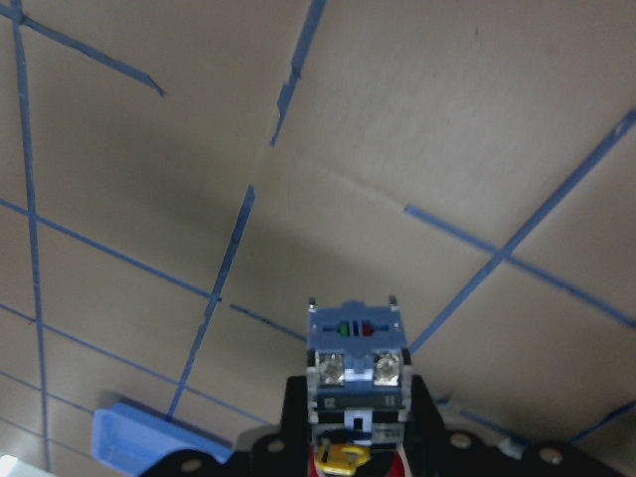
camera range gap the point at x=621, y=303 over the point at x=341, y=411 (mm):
307
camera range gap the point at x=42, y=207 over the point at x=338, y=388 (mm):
407
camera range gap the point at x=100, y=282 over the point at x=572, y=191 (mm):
229
